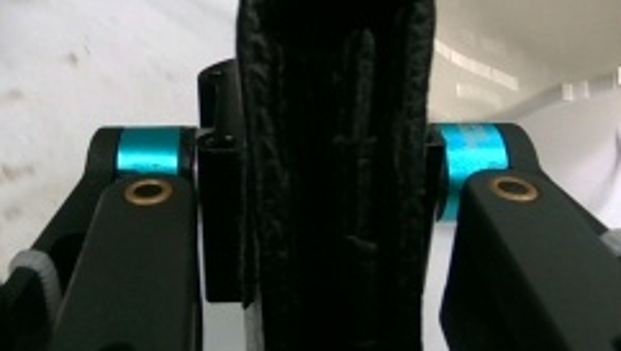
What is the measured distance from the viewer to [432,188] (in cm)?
9.2

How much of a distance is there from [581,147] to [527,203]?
0.188 m

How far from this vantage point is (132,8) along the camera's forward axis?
426mm

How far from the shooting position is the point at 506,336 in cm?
6.9

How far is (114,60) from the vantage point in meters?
0.373

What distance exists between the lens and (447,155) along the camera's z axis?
0.092 metres

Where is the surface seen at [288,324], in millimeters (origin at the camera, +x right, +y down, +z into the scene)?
(-3, 20, 78)

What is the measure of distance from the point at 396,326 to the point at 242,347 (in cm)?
16.3

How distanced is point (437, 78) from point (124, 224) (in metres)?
0.271

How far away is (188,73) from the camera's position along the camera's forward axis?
366mm

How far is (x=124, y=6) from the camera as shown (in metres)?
0.430

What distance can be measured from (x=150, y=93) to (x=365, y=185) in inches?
11.71

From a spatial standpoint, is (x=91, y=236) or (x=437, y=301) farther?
(x=437, y=301)

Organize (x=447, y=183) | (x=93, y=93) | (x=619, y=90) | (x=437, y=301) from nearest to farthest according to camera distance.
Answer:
(x=447, y=183)
(x=619, y=90)
(x=437, y=301)
(x=93, y=93)

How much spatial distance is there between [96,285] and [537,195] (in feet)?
0.189

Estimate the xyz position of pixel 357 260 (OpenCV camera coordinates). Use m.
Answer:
(0.006, 0.011, 0.077)

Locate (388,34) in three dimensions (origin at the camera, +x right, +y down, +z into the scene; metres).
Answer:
(0.011, -0.020, 0.079)

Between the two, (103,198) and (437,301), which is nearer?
(103,198)

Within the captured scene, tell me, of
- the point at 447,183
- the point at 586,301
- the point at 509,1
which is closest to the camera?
the point at 586,301

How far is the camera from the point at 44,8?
0.420m

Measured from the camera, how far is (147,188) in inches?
2.99

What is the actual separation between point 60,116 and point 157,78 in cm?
6.8

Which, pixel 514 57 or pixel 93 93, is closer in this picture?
pixel 514 57
